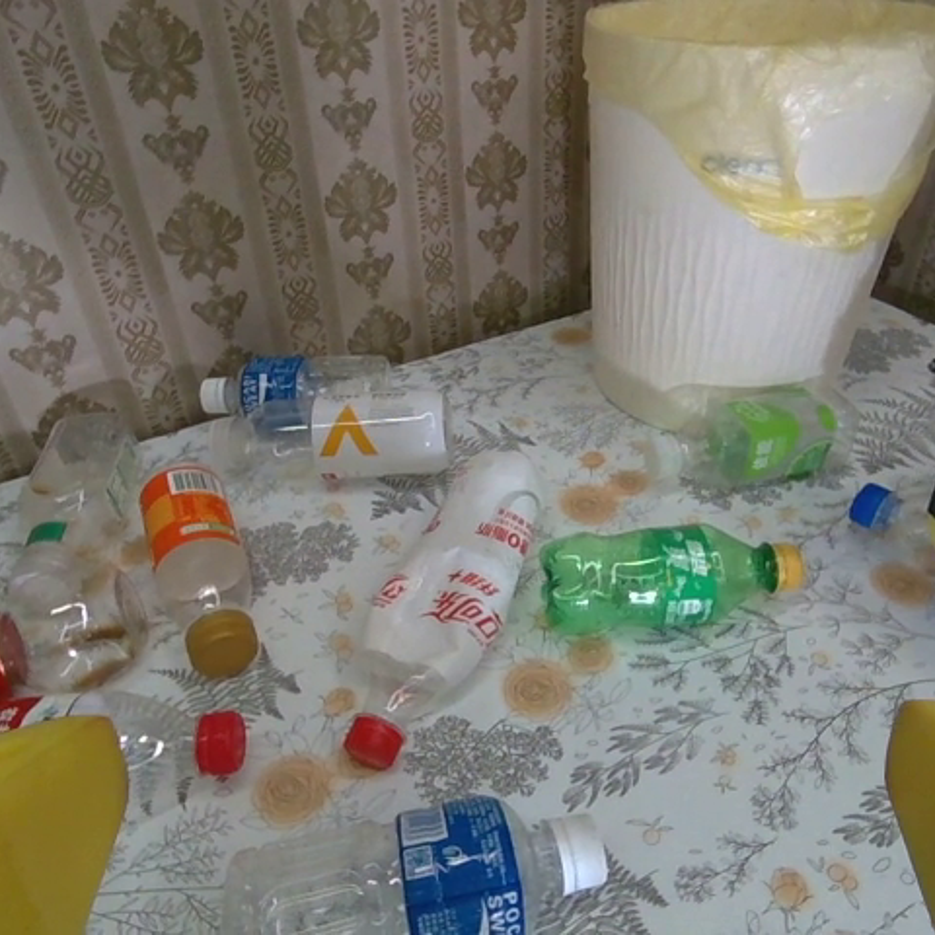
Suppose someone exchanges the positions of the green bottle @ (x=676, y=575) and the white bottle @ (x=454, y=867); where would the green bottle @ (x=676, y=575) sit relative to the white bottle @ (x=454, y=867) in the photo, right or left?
left
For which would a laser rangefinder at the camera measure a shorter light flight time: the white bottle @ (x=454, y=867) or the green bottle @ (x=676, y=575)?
the white bottle
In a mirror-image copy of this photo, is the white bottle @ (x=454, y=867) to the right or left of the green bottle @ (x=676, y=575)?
right
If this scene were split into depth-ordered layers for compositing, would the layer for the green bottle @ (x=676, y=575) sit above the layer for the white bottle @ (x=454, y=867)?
no
